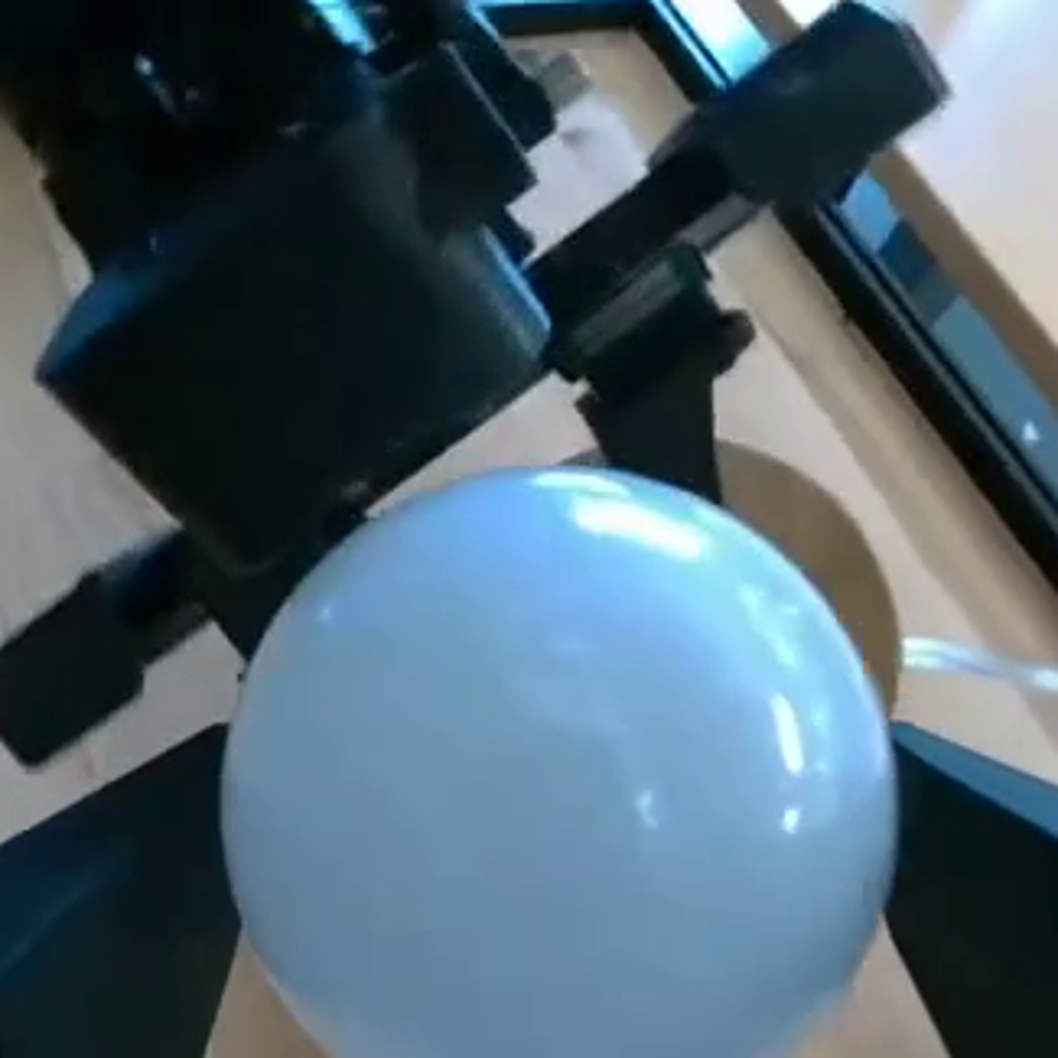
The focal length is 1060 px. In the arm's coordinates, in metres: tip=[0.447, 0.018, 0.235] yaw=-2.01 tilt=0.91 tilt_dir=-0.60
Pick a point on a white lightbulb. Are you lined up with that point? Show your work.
White lightbulb: pixel (564, 808)
Going straight down, the gripper lands at: (567, 765)
Error right in the picture ≈ -0.008 m
Error up in the picture ≈ -0.013 m
Picture right, in the arm's axes = (cos(yaw), sin(yaw)) = (cos(-2.01), sin(-2.01)) = (-0.425, -0.905)
Picture up, in the arm's axes = (-sin(yaw), cos(yaw)) = (0.905, -0.425)
Move = error right × picture right + error up × picture up = -0.008 × (-0.425, -0.905) + (-0.013) × (0.905, -0.425) = (-0.008, 0.013) m
Target = tip + move = (0.447, 0.018) + (-0.008, 0.013) = (0.439, 0.031) m
Length of the move = √((-0.008)² + 0.013²) = 0.015 m
Lined up (within 0.02 m)? 0.015 < 0.02, so yes
